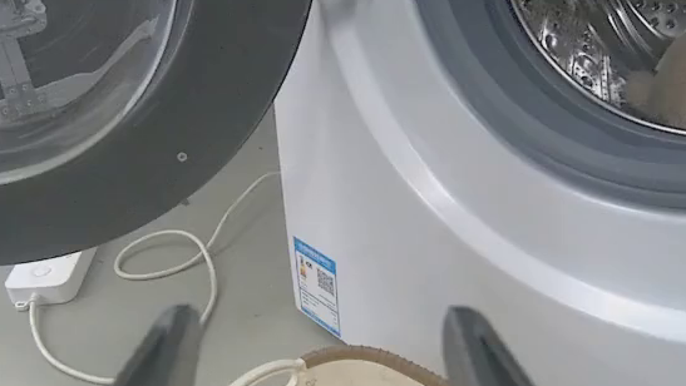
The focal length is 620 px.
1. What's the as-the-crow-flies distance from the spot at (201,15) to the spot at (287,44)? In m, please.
Approximately 0.068 m
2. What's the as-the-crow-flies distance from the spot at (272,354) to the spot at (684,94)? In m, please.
Approximately 0.486 m
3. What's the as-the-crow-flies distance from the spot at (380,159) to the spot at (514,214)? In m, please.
Approximately 0.119 m
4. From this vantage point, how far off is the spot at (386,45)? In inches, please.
Approximately 19.6 in
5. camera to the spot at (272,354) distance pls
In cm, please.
Approximately 71.0 cm
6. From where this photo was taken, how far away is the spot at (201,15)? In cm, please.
Approximately 43.3 cm
